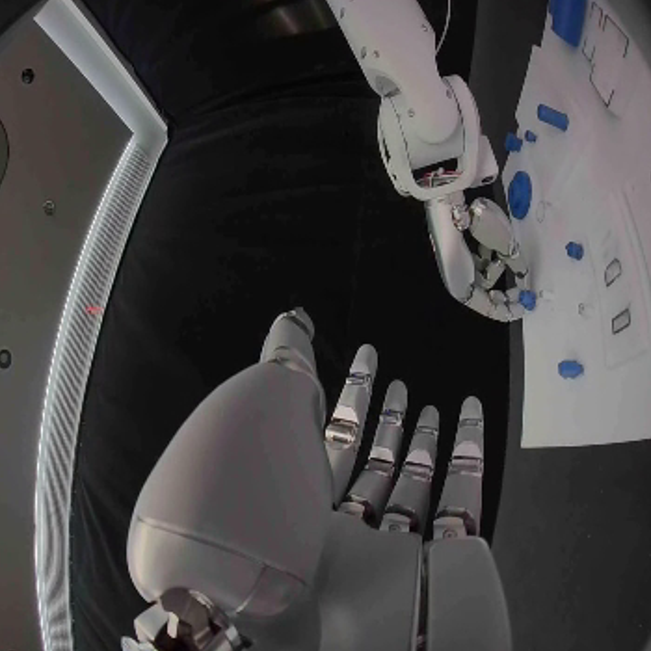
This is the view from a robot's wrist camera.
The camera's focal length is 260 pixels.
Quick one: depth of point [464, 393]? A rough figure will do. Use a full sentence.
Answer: From where the picture was taken, point [464, 393] is about 58 cm away.
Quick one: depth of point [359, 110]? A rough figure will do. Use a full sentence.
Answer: From where the picture was taken, point [359, 110] is about 95 cm away.
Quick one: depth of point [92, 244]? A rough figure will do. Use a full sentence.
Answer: From where the picture was taken, point [92, 244] is about 91 cm away.
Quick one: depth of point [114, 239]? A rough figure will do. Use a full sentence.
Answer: From where the picture was taken, point [114, 239] is about 102 cm away.
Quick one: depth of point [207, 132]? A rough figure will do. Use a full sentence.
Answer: From where the picture was taken, point [207, 132] is about 117 cm away.
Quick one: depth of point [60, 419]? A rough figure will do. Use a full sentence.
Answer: From where the picture was taken, point [60, 419] is about 73 cm away.
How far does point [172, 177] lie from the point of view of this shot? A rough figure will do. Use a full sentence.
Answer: From where the picture was taken, point [172, 177] is about 113 cm away.
